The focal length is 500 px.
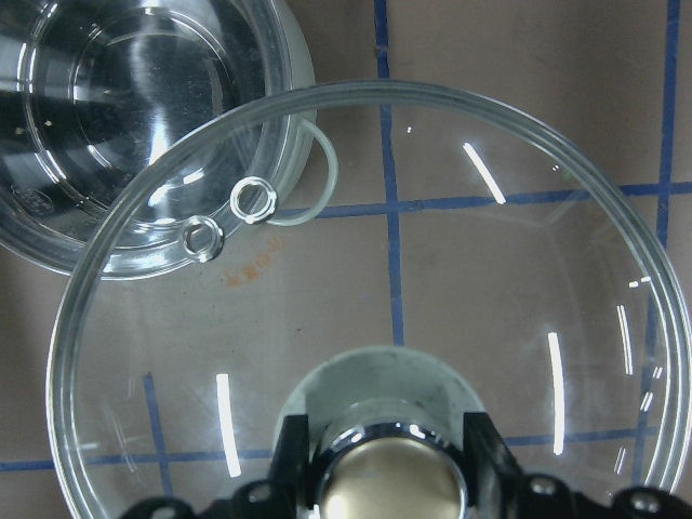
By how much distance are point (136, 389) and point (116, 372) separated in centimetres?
2.6

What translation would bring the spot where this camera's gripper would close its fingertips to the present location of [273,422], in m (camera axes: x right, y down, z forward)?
(-0.086, 0.103, 0.337)

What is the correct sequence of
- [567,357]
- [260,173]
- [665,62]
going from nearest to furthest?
[260,173] < [665,62] < [567,357]

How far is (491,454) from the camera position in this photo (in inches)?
5.02

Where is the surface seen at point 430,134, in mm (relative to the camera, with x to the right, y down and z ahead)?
(71, -107, 432)

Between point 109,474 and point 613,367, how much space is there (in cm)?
51.1

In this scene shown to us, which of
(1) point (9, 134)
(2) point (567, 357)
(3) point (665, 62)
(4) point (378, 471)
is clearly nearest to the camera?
(4) point (378, 471)

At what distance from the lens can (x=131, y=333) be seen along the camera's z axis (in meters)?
0.481

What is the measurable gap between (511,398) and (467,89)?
29.0 cm

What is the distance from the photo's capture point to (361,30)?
0.415 metres

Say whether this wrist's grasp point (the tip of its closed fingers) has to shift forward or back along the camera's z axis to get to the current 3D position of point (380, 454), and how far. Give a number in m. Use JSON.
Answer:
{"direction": "back", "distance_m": 0.030}

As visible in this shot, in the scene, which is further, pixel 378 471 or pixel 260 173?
pixel 260 173

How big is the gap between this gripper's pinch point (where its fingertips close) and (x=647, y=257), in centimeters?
11.9

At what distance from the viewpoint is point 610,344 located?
1.540 feet

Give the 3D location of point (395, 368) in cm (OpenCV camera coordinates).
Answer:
(1.4, 3.3, 15.3)

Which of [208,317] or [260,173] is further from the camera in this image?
[208,317]

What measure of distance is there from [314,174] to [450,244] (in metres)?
0.137

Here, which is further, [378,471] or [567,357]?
[567,357]

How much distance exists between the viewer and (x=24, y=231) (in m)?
0.334

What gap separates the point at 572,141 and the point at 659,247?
272 millimetres

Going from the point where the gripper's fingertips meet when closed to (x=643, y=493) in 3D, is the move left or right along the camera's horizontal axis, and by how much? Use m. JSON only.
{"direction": "right", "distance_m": 0.049}

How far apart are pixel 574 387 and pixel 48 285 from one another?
50.9 cm

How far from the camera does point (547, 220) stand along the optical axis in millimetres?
445

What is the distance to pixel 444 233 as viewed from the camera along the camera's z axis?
1.477 ft

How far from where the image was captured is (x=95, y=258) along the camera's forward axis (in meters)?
0.186

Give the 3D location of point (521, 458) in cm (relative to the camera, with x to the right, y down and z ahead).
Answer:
(17.2, 19.8, 49.9)

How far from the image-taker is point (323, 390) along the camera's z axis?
0.506ft
